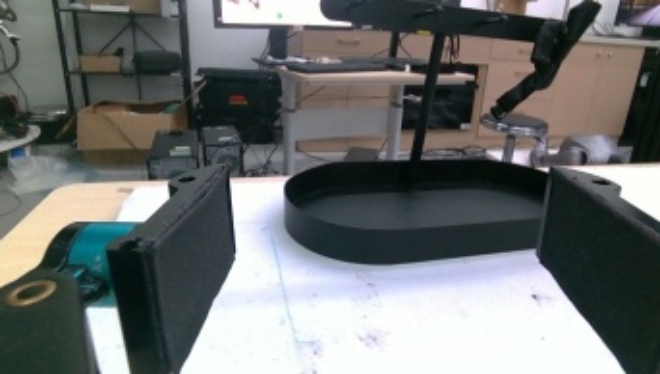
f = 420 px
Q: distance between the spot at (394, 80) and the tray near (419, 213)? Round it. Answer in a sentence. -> The vector from the spot at (394, 80) to the tray near (419, 213) has a length of 1.3 m.
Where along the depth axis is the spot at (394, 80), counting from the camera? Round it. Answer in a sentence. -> The spot at (394, 80) lies at roughly 1.6 m from the camera.
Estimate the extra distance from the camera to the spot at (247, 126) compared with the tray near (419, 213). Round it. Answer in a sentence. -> Taking the tray near (419, 213) as the reference, the spot at (247, 126) is farther away by 2.4 m.
